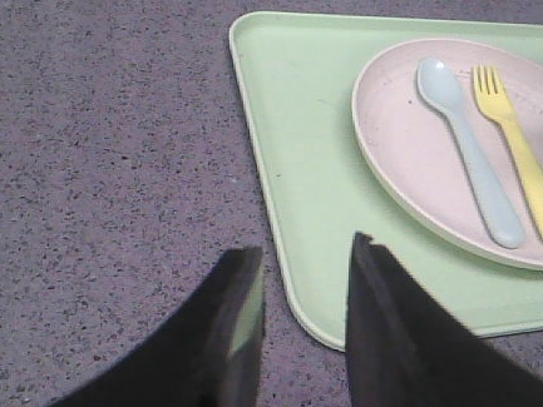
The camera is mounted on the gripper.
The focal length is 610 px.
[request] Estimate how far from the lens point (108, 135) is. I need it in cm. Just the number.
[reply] 36.7
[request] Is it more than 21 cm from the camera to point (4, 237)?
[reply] Yes
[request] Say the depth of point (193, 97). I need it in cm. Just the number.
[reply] 40.0
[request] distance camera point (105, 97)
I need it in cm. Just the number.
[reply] 38.6
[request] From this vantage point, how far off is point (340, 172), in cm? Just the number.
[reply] 38.1
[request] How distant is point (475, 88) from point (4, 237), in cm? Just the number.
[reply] 32.7
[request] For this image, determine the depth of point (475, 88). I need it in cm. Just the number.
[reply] 44.5
